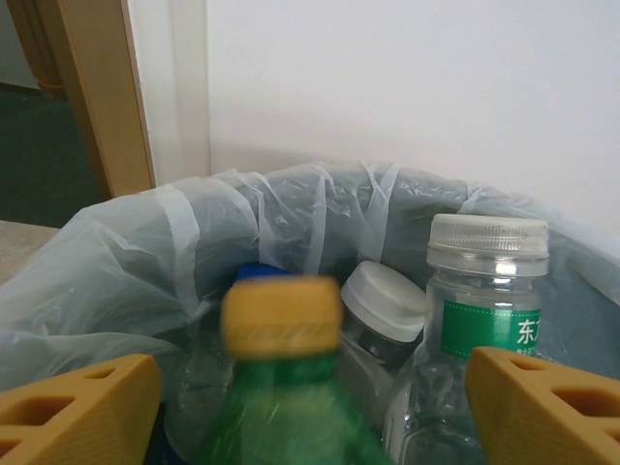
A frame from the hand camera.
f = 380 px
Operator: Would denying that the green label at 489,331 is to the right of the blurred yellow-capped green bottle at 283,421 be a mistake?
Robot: yes
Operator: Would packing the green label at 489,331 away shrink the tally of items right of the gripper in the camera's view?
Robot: yes
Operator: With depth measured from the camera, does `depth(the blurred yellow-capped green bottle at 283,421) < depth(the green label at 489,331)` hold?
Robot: yes
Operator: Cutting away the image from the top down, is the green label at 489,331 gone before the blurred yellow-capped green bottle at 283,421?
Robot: yes
